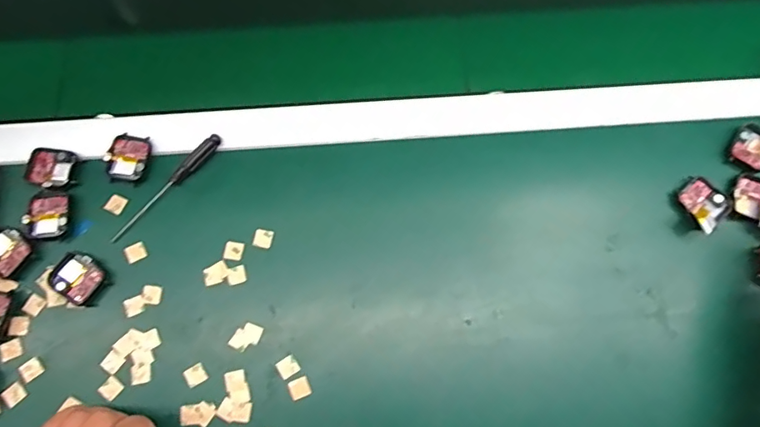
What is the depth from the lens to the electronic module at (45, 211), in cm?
44.3
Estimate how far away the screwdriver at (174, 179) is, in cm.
45.1
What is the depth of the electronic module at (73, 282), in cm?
42.9
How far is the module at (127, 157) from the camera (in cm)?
45.8
